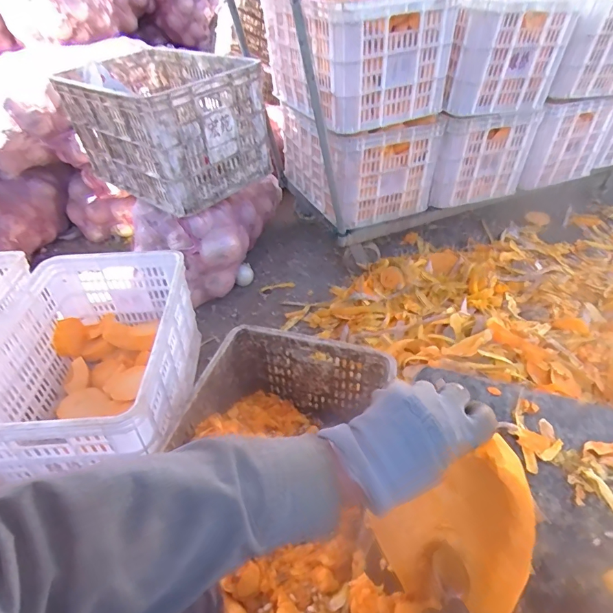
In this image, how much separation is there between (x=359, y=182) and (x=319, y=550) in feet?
3.014

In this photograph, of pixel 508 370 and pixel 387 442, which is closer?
pixel 387 442

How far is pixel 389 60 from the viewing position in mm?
989

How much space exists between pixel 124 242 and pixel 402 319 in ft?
3.612

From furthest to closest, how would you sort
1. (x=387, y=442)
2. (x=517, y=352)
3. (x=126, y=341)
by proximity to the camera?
(x=126, y=341) > (x=517, y=352) > (x=387, y=442)

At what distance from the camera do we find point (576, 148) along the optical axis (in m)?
1.381

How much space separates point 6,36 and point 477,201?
164.8cm

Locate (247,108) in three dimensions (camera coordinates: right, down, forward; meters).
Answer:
(-0.153, -0.514, 1.054)

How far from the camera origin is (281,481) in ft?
0.998

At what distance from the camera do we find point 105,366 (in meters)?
1.044

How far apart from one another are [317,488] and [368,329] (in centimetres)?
88.2

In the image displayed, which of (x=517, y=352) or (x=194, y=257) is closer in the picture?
(x=517, y=352)

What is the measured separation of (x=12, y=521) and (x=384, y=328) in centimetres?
100.3

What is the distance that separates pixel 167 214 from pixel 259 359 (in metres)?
0.522

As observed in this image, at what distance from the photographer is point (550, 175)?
1.420 metres

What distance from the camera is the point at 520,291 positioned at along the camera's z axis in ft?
4.101

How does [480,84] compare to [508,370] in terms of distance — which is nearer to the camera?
[508,370]

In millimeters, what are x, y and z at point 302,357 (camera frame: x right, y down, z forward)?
(-10, 108, 869)

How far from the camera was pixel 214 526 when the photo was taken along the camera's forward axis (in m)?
0.272

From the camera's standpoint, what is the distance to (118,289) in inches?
43.48

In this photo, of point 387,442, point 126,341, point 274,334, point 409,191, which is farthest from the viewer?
point 409,191

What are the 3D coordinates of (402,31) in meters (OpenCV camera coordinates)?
(0.227, -0.652, 0.959)

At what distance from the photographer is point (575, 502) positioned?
1.720 feet
